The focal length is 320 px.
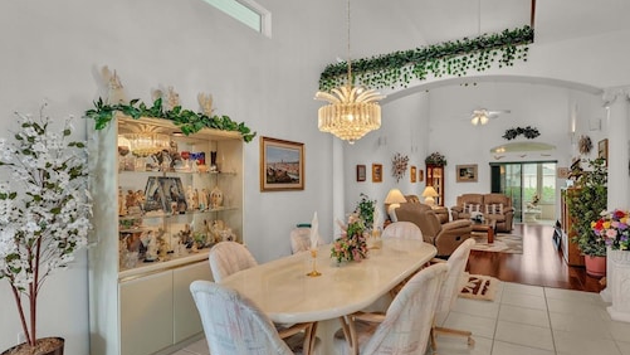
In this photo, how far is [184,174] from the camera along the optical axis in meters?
3.28

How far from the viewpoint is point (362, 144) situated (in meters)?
7.36

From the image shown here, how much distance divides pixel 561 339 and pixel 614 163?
2.23m

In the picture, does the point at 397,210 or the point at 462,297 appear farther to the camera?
the point at 397,210

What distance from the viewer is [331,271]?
240 centimetres

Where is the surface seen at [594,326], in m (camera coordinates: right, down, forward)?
(2.73, 1.46, 2.82)

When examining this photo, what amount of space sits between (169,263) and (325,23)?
4444 mm

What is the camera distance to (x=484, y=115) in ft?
26.5

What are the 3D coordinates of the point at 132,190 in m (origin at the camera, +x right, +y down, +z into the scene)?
(-1.49, 0.11, 2.84)

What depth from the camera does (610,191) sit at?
3468mm

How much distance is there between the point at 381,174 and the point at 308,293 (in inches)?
254

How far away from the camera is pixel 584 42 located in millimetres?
3484

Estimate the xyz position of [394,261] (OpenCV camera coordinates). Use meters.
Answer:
(0.67, 0.70, 2.60)

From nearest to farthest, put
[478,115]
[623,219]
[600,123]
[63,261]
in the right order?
[63,261] → [623,219] → [600,123] → [478,115]

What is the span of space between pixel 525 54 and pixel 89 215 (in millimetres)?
4721

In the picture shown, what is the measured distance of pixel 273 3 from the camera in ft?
14.7

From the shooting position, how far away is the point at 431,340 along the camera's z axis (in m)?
2.54

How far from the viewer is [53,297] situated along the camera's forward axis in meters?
2.53

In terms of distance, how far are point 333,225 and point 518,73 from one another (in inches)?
138

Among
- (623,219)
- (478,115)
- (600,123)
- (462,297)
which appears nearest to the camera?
(623,219)

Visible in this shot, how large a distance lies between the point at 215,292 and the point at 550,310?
3604mm

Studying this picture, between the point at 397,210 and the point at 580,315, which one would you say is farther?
the point at 397,210

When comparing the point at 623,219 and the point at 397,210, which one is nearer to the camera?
the point at 623,219
